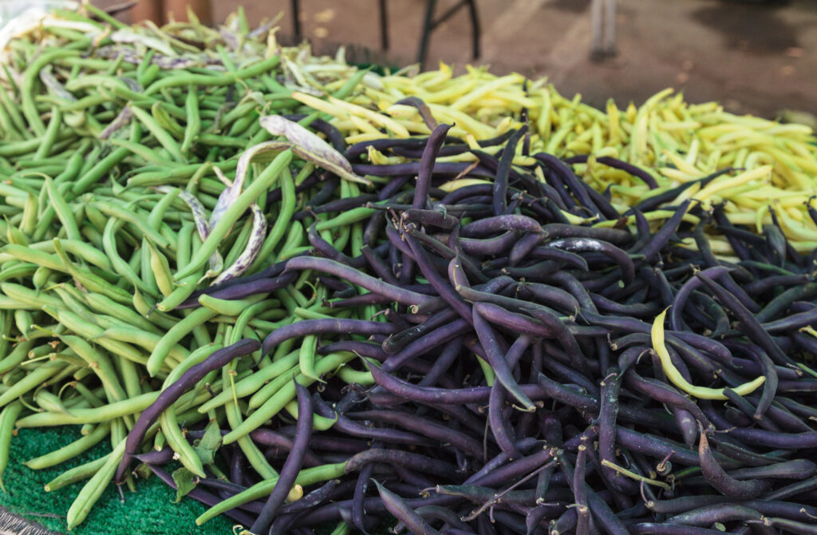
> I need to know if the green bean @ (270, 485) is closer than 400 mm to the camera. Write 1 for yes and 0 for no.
0
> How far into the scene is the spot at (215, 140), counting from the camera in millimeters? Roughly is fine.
827
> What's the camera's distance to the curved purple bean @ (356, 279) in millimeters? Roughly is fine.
690
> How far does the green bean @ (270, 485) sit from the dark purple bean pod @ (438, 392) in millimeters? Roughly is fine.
134
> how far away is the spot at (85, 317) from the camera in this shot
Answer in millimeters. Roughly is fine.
691
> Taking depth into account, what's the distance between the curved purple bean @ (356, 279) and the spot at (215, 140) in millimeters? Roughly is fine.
228
